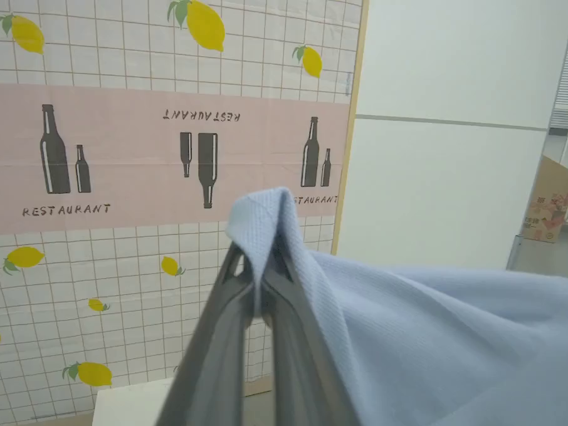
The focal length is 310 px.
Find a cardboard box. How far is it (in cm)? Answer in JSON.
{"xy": [561, 183], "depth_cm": 196.8}
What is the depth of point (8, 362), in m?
0.677
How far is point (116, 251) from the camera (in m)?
0.675
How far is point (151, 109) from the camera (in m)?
0.610
